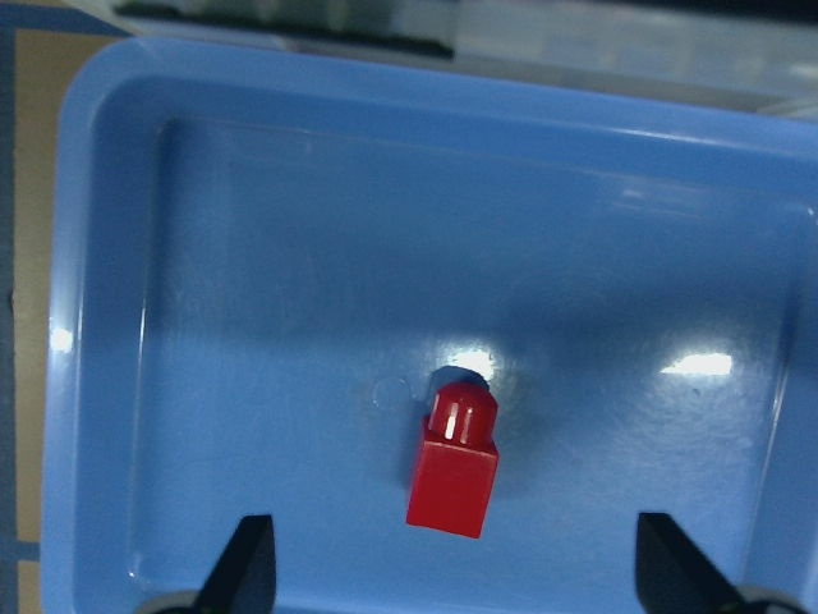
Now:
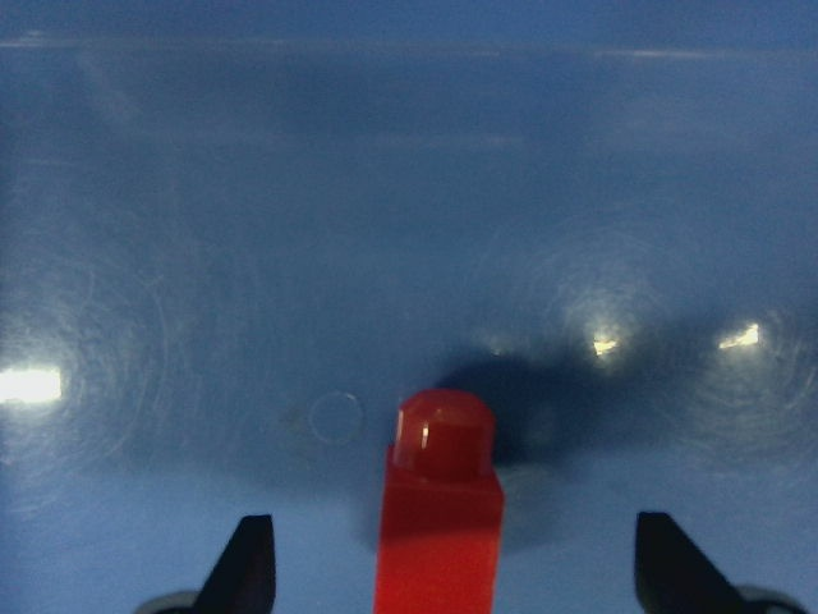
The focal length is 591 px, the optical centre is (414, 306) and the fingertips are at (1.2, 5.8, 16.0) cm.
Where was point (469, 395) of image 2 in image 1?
[483, 389]
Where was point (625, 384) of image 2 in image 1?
[587, 394]
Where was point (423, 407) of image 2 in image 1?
[453, 393]
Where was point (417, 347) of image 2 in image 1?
[450, 352]
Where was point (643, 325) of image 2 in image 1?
[604, 355]
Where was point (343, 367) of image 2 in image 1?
[399, 361]
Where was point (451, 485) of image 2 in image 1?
[465, 445]
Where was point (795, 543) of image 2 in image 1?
[694, 517]
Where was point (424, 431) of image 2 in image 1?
[452, 409]
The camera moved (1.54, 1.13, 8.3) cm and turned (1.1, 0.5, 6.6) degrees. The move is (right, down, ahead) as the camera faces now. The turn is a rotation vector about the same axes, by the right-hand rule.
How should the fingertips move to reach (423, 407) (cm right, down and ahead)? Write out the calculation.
Same point in image 1: (453, 393)
Lens distortion: small
Corrected for the turn = (453, 393) rotated by (-1.1, -0.5, -6.6) degrees = (458, 400)
Disparity in x = 458 - 423 = 35 px
Pixels from centre = 458 - 414 = 44 px
Depth = (focal length × move right - pixels from centre × move ahead) / disparity = (591 × 1.54 - 44 × 8.3) / 35 = (910.14 - 365.2) / 35 = 544.94 / 35 = 15.6 cm
Right of the camera = (x - centre x) × depth / focal length = (423 - 414) × 15.6 / 591 = 0.2 cm
Down from the camera = (y - centre y) × depth / focal length = (407 - 306) × 15.6 / 591 = 2.7 cm
Offset = (right, down, depth) - fingertips = (0.2, 2.7, 15.6) - (1.2, 5.8, 16.0) = (-1.0, -3.1, -0.4) cm
Between the fingers? no
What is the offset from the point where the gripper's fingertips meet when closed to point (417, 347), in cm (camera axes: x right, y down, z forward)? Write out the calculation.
Same point in image 1: (450, 352)
Lens distortion: small
Corrected for the turn = (450, 352) rotated by (-1.1, -0.5, -6.6) degrees = (451, 359)
Disparity in x = 451 - 417 = 34 px
Pixels from centre = 451 - 414 = 37 px
Depth = (focal length × move right - pixels from centre × move ahead) / disparity = (591 × 1.54 - 37 × 8.3) / 34 = (910.14 - 307.1) / 34 = 603.04 / 34 = 17.7 cm
Right of the camera = (x - centre x) × depth / focal length = (417 - 414) × 17.7 / 591 = 0.1 cm
Down from the camera = (y - centre y) × depth / focal length = (347 - 306) × 17.7 / 591 = 1.2 cm
Offset = (right, down, depth) - fingertips = (0.1, 1.2, 17.7) - (1.2, 5.8, 16.0) = (-1.1, -4.6, 1.7) cm
Between the fingers? no
